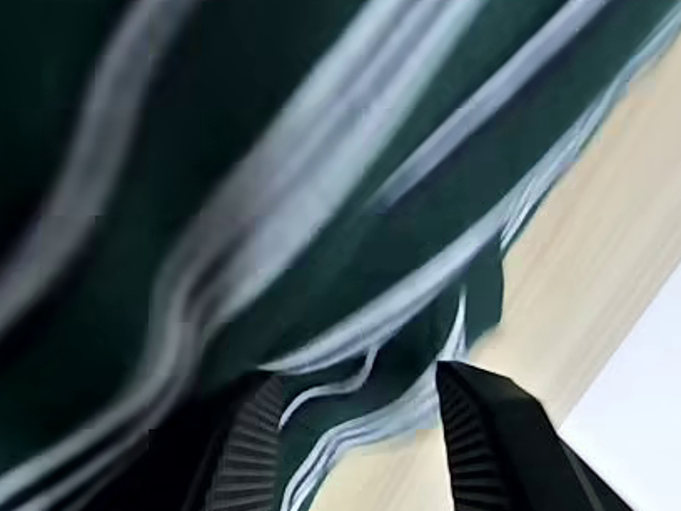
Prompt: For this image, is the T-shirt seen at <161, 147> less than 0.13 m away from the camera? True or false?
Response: True

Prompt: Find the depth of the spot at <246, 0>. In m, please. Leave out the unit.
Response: 0.070

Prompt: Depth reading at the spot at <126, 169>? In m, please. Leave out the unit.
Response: 0.069

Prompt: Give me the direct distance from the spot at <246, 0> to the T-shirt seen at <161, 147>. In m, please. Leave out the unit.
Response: 0.021

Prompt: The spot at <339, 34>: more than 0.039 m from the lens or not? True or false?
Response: True

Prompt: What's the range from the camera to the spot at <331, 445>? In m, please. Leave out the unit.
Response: 0.122

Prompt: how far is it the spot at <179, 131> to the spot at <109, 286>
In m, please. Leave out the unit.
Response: 0.024

